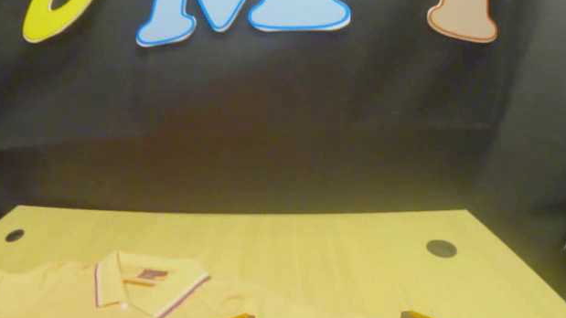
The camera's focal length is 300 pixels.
Where in the image do you see the shirt, and how far from the camera (in inches)? Not visible? Then just say 'missing'. (106, 316), 10.1 inches
Give a pixel on the table, and its distance along the optical axis in inches. Not visible? Then just say 'missing'. (307, 252), 16.1 inches
